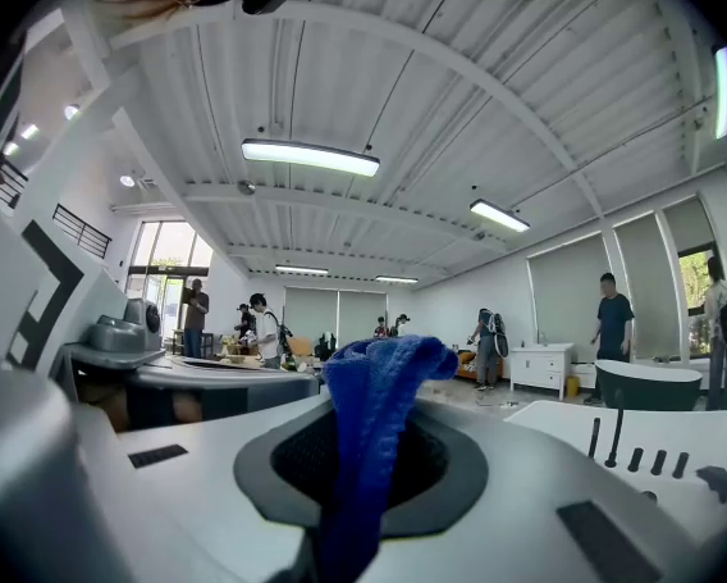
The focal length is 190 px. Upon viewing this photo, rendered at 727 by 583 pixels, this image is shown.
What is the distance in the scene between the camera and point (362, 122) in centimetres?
143.3

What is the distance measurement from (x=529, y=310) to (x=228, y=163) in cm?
522.7

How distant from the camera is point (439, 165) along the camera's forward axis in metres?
1.88

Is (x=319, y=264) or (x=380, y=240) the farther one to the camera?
(x=319, y=264)

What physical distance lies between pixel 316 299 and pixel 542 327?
208.91 inches

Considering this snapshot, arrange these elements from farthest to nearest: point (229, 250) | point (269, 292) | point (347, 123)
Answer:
point (269, 292) → point (229, 250) → point (347, 123)

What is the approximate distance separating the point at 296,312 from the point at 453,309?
13.951 feet

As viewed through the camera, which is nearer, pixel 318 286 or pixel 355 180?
pixel 355 180

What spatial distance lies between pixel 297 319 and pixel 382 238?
123.38 inches

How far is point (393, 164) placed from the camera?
75.78 inches

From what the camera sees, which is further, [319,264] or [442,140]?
[319,264]

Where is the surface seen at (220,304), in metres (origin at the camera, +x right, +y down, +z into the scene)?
(-3.680, 0.301, 4.367)

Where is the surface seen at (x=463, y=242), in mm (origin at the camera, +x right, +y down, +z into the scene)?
(2037, -1002, 3639)

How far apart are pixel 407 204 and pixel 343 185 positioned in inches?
36.68

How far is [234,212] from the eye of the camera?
2.63 metres

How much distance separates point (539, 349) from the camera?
2460mm

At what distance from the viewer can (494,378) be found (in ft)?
9.92

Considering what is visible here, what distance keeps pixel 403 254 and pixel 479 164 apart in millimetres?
2652

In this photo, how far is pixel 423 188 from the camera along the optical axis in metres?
2.26

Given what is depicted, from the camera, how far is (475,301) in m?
4.30

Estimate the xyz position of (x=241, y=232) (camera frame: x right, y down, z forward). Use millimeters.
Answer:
(-2267, -1109, 3213)

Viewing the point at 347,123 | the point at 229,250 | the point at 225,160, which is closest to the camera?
the point at 347,123

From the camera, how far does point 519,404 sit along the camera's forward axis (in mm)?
2123
